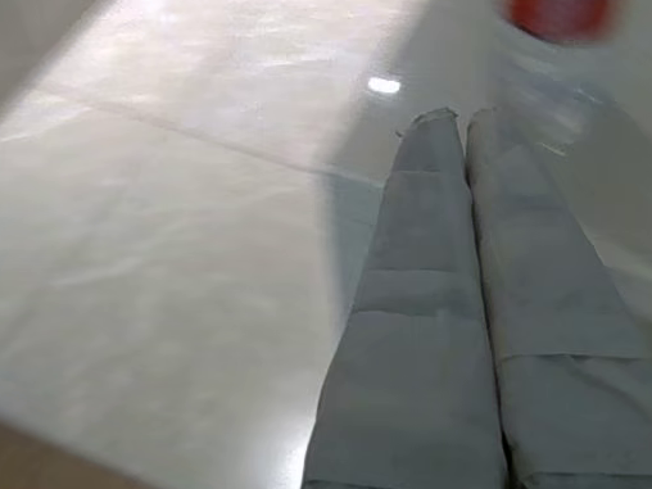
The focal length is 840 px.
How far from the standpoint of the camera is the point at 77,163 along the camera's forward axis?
1.699 metres

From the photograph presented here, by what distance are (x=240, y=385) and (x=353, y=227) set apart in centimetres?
96.3

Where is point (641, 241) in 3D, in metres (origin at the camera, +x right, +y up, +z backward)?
(0.162, 0.001, -0.416)

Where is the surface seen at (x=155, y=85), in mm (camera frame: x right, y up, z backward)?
(-364, 347, -1810)

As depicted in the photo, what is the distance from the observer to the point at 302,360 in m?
1.414

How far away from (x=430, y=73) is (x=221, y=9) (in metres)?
1.562

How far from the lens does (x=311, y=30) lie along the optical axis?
1885mm

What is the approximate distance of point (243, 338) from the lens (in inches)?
56.88

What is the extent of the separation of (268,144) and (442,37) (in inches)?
47.70

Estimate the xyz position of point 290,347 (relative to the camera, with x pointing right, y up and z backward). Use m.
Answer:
(-0.056, -0.171, -1.428)

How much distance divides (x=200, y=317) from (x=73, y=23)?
2.743ft

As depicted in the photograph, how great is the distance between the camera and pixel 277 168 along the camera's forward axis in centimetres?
165.6

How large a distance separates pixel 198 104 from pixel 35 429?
2.406 ft

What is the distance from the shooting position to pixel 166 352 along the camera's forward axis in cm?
144.4

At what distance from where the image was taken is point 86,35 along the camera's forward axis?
6.289 ft

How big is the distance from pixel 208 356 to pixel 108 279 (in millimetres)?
252

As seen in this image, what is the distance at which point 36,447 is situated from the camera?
53.57 inches

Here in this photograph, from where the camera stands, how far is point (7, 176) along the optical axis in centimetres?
168.9
